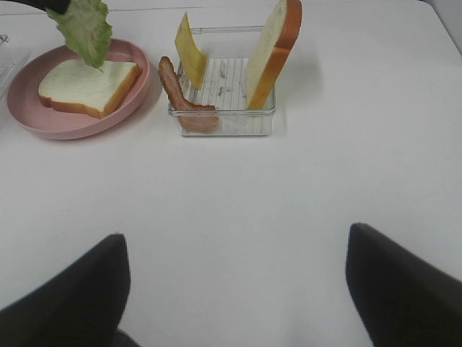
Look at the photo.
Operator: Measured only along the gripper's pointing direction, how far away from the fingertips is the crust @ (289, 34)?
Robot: Around 0.329 m
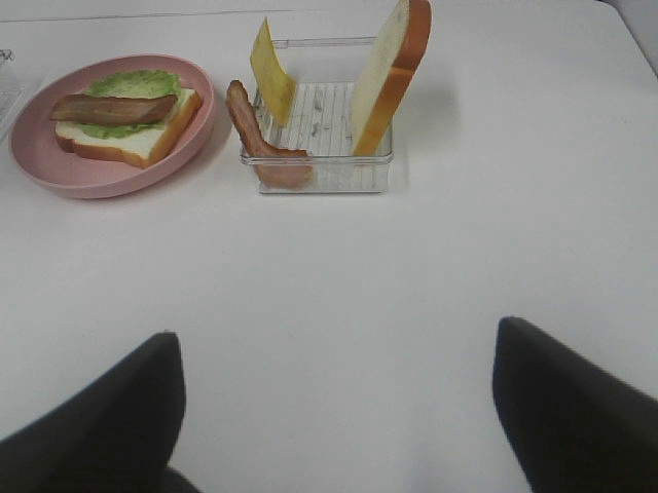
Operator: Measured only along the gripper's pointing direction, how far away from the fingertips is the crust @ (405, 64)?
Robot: Around 0.331 m
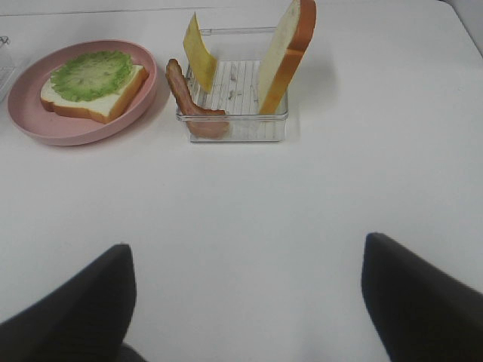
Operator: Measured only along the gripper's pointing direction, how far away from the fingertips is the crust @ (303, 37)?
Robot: Around 0.329 m
